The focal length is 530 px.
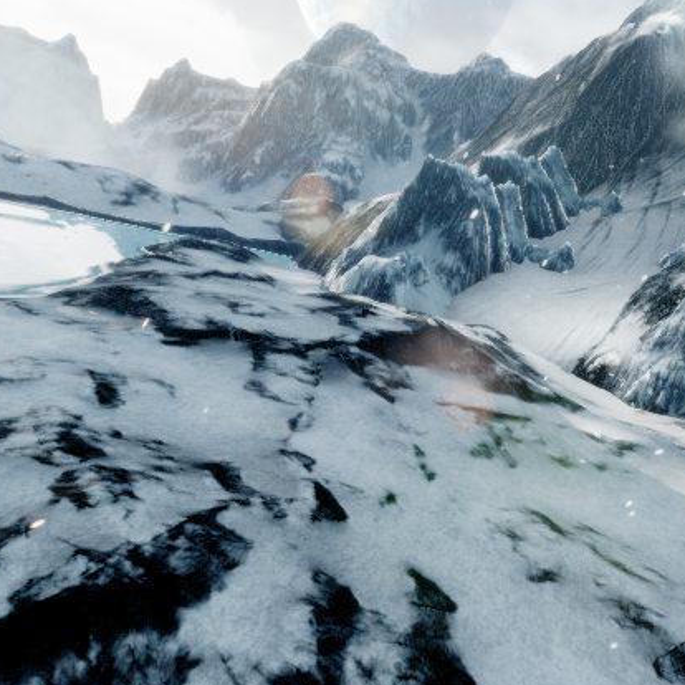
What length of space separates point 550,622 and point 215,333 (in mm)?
7921

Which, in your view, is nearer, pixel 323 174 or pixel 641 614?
pixel 641 614

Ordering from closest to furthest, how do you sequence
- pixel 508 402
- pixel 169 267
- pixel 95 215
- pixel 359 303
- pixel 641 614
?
1. pixel 641 614
2. pixel 508 402
3. pixel 359 303
4. pixel 169 267
5. pixel 95 215

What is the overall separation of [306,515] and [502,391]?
7.33 meters

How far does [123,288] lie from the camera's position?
12.9 meters

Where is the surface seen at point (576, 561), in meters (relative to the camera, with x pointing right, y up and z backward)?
(2.74, -2.52, -6.31)

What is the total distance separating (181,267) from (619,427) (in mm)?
15478

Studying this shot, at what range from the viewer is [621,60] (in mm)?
37538

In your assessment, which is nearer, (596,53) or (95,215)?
(95,215)

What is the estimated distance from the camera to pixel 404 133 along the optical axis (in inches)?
2664

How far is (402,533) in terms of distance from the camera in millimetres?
6099

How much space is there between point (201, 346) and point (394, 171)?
59.8 meters

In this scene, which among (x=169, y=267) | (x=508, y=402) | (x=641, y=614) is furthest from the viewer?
(x=169, y=267)

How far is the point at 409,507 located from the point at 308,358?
474cm

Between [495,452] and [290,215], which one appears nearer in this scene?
[495,452]

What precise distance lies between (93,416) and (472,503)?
489cm

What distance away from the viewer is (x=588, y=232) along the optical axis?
1186 inches

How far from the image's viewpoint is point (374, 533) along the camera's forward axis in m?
5.91

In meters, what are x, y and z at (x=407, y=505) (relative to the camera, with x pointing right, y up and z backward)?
(0.82, -1.96, -6.69)

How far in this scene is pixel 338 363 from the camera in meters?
10.9

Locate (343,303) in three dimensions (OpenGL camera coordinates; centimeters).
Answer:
(6, 129, -1675)

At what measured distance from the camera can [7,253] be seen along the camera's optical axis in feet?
59.5

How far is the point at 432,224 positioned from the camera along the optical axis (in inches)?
1010
